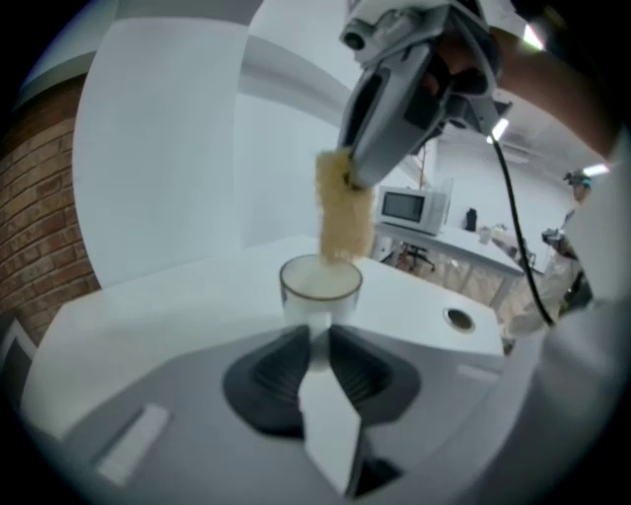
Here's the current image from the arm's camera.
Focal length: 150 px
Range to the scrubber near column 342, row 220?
0.108 m
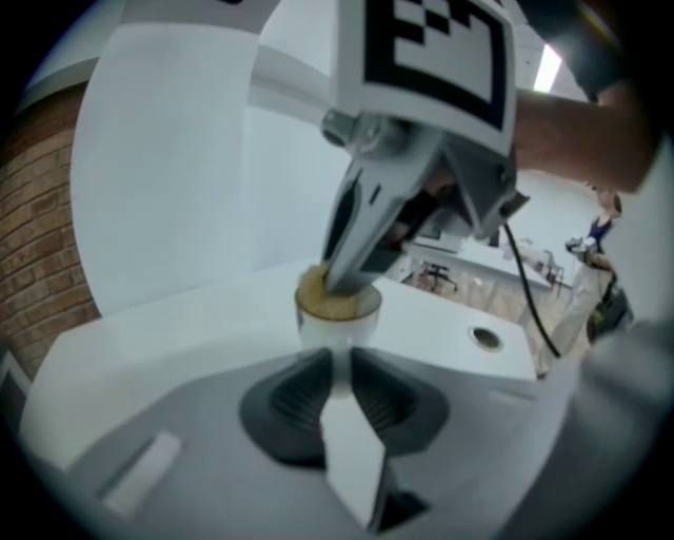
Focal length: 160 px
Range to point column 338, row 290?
0.122 m
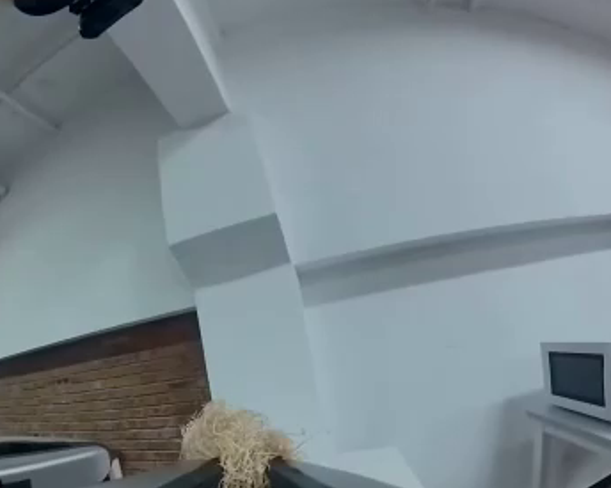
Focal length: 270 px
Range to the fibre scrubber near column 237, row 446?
0.079 m
